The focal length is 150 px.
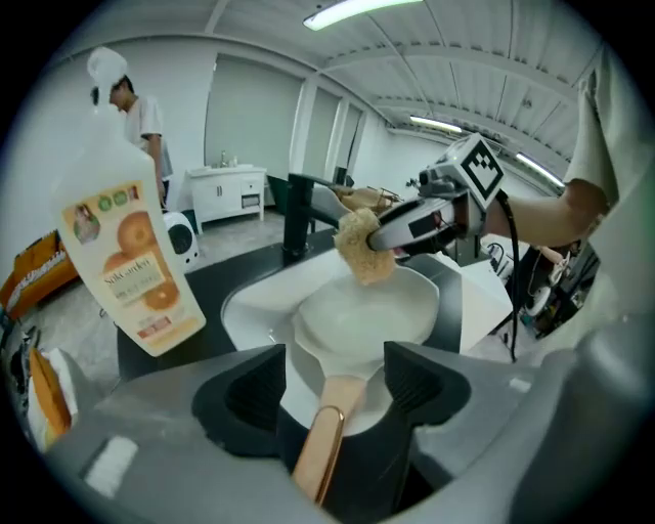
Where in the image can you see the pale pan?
(363, 317)

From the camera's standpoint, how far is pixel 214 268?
11.07 inches

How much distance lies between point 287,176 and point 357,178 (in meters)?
2.007

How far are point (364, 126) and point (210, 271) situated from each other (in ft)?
14.395

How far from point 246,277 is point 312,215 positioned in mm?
185

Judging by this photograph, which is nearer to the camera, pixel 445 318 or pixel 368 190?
pixel 445 318

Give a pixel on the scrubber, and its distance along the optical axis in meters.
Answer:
(363, 245), 0.190 meters

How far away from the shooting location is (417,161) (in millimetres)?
3394

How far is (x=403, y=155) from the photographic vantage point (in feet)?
11.605

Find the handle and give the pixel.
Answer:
[321, 456]

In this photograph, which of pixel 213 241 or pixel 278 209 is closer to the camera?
pixel 213 241

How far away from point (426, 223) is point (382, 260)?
0.229ft

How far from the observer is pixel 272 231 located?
2.040 m

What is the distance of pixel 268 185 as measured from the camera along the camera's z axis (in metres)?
2.375

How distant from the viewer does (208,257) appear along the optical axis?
54.16 inches

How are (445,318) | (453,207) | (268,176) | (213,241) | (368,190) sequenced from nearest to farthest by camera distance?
(453,207) → (445,318) → (213,241) → (268,176) → (368,190)

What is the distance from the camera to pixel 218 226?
1.855 metres

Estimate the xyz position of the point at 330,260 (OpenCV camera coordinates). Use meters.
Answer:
(-0.002, -0.014, 0.441)

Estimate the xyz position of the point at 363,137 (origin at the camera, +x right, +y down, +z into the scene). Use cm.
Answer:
(81.3, -315.8, 311.0)

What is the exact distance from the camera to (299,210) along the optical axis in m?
0.312
